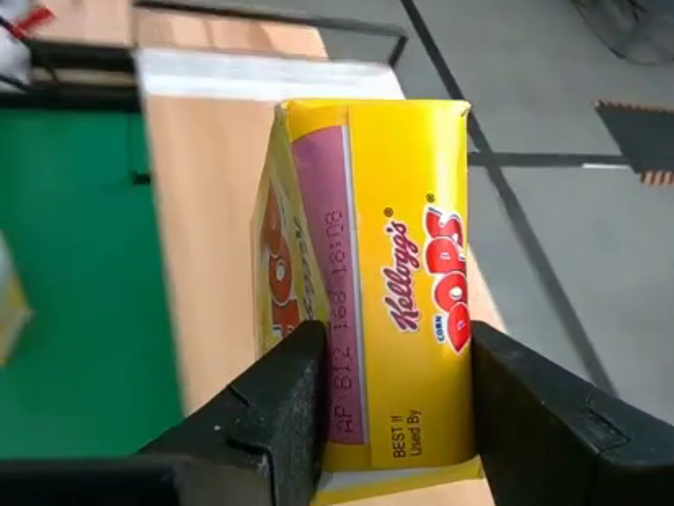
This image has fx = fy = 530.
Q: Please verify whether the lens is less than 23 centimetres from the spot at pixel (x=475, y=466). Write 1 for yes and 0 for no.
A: 1
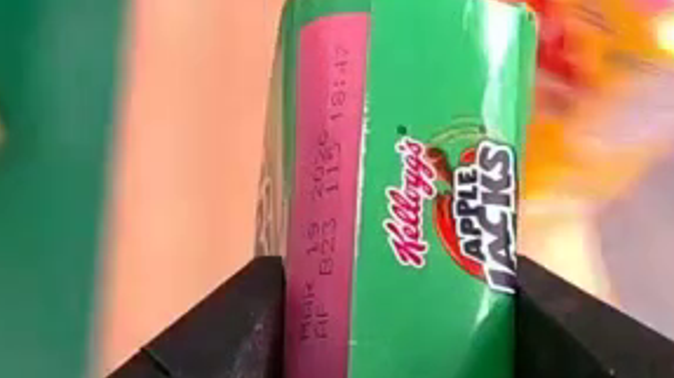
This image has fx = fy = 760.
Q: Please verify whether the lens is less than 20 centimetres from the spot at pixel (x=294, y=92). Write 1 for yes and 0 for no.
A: 1
